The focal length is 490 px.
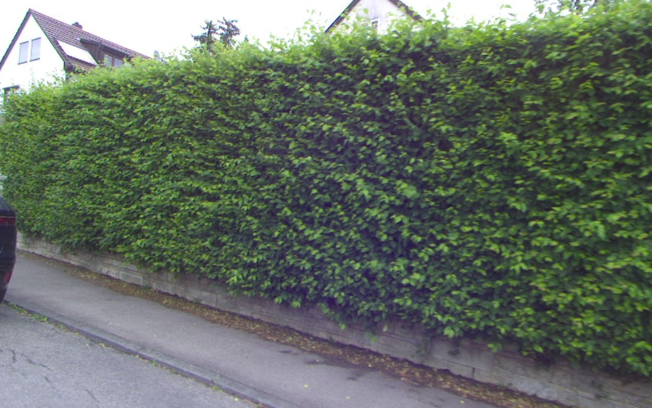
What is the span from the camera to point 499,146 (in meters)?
4.27

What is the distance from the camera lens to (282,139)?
5535mm

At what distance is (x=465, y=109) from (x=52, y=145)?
6382mm

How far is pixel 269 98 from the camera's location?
18.2 feet

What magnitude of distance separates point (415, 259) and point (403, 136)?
1184 mm

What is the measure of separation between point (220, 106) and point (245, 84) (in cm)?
48

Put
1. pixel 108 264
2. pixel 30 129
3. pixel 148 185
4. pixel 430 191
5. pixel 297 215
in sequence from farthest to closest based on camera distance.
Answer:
pixel 30 129, pixel 108 264, pixel 148 185, pixel 297 215, pixel 430 191

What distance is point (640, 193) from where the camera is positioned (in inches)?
149

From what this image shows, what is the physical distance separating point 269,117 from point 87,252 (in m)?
4.38

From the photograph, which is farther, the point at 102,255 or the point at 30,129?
the point at 30,129

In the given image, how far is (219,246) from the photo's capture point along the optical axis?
6132mm

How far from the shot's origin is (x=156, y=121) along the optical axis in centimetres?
672

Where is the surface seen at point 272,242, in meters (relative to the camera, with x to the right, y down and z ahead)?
(-0.62, 0.44, 5.65)

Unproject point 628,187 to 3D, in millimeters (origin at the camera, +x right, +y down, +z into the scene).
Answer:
(2411, -130, 3834)

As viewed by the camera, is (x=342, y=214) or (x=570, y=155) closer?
(x=570, y=155)

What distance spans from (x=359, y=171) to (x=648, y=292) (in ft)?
8.89

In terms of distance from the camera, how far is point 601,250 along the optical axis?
3.90m

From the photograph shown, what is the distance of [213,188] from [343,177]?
188cm

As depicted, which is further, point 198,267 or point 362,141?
point 198,267

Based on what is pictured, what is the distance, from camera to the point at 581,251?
13.0ft

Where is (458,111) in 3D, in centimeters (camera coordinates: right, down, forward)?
(123, -82, 450)

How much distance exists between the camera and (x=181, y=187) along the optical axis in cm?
624

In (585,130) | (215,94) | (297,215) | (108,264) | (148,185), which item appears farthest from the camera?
(108,264)
